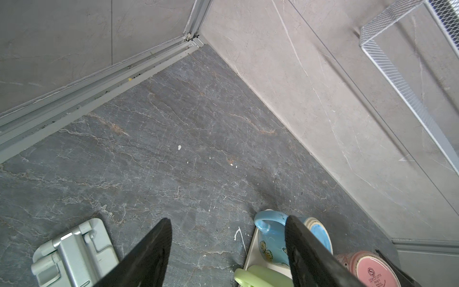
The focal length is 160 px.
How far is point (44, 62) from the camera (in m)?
0.248
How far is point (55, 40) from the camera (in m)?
0.239
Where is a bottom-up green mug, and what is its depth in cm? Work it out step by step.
Location: (273, 277)
Edges: (234, 275), (285, 275)
Span in pixels = 285 − 234 = 51 px
Physical span ≈ 8.9 cm
Distance from the camera = focal length × physical span / span in pixels = 160 × 8.9 / 51 = 27.9 cm
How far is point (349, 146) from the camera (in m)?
0.558
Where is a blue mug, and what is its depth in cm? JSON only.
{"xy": [270, 220], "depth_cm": 30.0}
